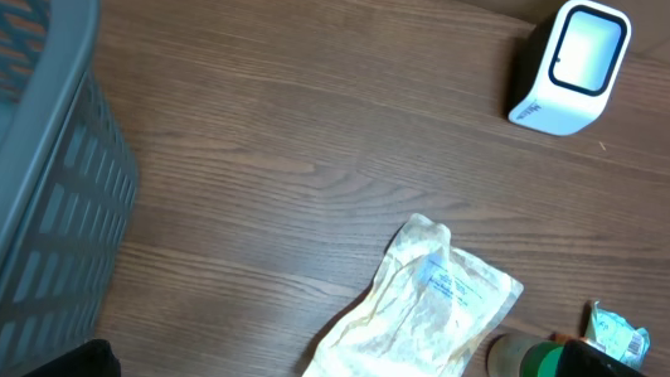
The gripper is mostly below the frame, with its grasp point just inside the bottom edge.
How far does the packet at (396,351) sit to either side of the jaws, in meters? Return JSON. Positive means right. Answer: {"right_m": 0.080}
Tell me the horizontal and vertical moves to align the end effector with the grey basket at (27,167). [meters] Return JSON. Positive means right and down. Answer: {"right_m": -0.112, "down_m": -0.021}
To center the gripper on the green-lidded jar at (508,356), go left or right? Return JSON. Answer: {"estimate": "right"}
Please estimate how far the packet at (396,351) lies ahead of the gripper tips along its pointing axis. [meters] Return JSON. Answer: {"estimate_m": 0.243}
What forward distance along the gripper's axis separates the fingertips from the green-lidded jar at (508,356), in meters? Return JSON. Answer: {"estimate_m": 0.241}
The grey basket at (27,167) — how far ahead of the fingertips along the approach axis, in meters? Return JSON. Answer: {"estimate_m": 0.079}
